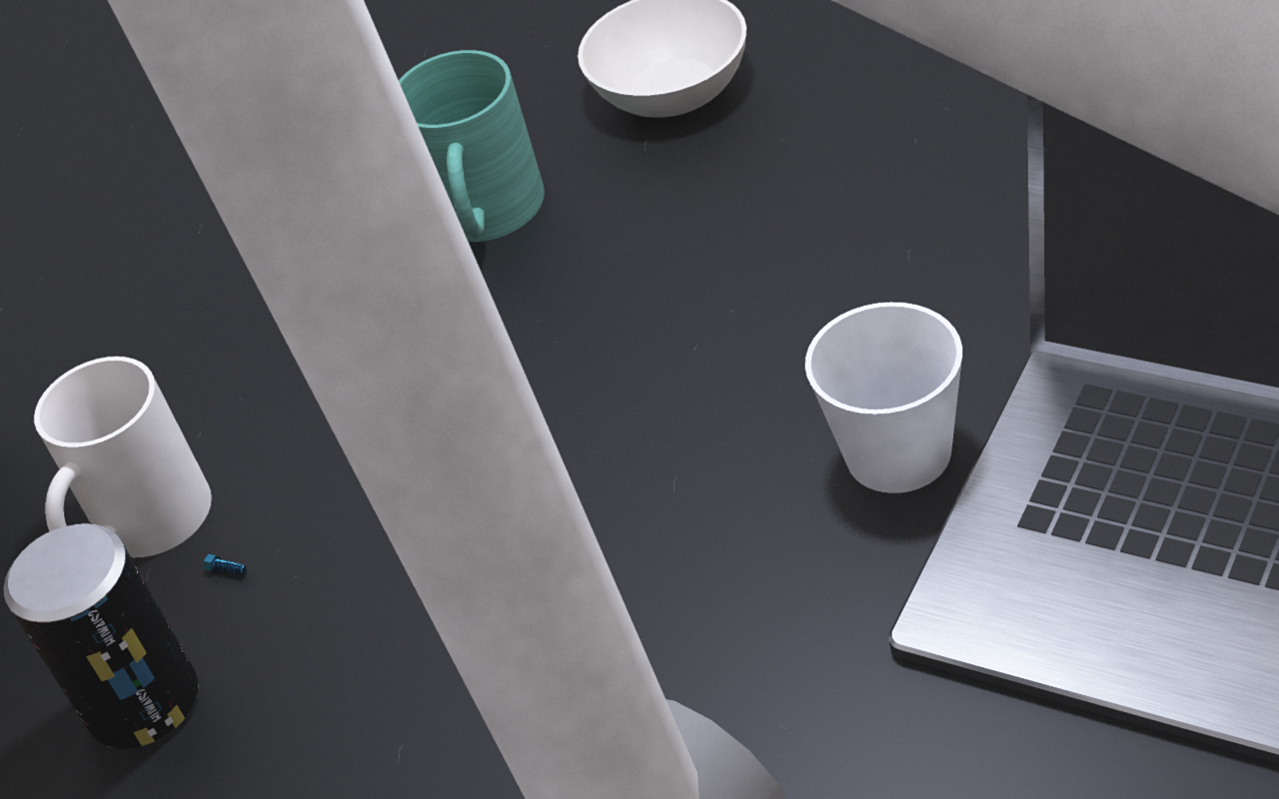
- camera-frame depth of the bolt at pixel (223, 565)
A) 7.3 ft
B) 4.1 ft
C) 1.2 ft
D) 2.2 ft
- B)
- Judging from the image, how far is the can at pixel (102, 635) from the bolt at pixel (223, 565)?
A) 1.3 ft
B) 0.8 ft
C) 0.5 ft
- C)
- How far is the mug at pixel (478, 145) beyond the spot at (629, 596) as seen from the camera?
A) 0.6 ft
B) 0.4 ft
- A)
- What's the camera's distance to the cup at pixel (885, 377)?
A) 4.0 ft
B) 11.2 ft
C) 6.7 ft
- A)
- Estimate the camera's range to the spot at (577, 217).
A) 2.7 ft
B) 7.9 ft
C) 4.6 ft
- C)
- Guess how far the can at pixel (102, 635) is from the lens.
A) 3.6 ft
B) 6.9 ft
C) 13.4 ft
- A)
